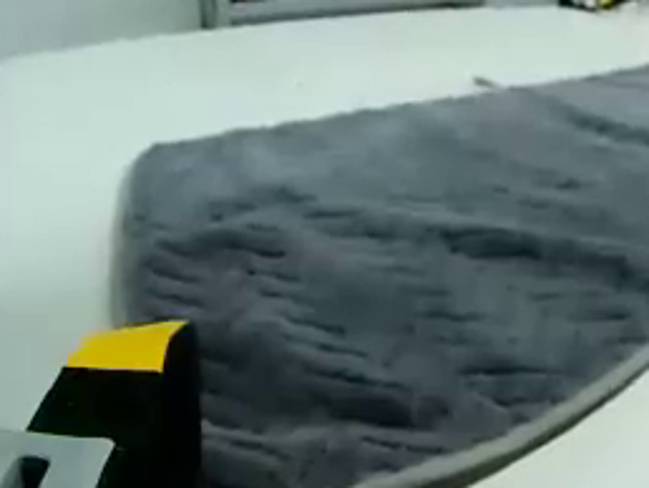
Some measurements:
### Which is closer to where the photo was taken from, point (313, 373) or point (592, 177)?
point (313, 373)

### For this image, determine the depth of point (443, 28). Report lengths in cm.
91.1

### How much is the distance from point (313, 373) to point (443, 28)? Report lengths in cm.
87.8

